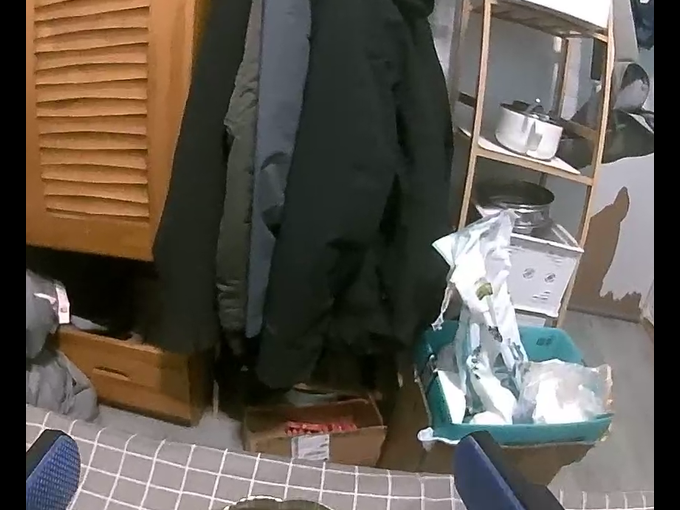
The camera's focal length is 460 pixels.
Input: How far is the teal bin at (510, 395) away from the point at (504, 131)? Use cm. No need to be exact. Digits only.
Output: 54
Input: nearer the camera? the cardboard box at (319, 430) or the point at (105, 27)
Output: point at (105, 27)
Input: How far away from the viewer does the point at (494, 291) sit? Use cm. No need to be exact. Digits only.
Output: 79
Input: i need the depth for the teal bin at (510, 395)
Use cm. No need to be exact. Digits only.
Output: 73
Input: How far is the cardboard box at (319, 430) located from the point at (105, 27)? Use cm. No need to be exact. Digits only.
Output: 87
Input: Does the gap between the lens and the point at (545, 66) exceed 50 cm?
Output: Yes
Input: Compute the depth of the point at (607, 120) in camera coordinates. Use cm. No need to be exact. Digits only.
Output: 81
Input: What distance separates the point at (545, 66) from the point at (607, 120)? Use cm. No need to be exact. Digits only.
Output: 30
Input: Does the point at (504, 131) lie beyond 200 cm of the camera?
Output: No
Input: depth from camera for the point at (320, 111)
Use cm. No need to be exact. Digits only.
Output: 61
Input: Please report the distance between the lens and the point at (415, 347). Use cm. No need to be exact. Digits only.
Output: 81
